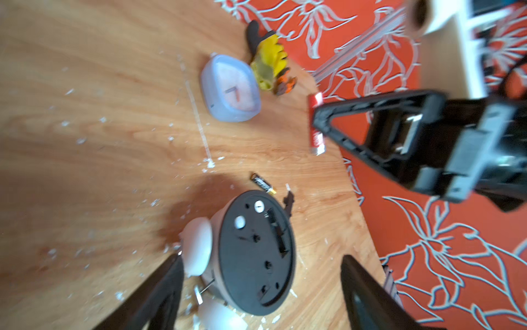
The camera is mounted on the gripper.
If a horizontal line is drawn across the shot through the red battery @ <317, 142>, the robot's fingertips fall below it.
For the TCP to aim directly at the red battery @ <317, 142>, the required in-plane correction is 44 millimetres right and 28 millimetres up.
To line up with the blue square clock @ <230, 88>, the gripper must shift left.
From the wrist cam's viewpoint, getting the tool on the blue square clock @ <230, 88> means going up.
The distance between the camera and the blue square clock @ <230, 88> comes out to 287 millimetres.
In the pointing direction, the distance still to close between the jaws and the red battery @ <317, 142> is 86 millimetres.
